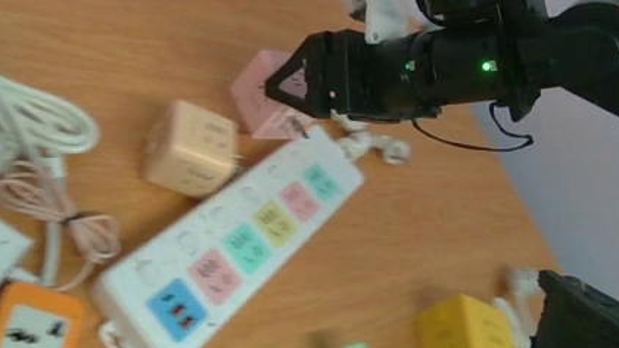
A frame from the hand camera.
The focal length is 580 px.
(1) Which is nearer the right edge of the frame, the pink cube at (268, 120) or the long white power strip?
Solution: the pink cube
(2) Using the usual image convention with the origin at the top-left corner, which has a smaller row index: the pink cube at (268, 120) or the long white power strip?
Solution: the pink cube
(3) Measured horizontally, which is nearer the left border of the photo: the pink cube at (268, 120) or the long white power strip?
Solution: the long white power strip
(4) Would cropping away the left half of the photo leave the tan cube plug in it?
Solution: no
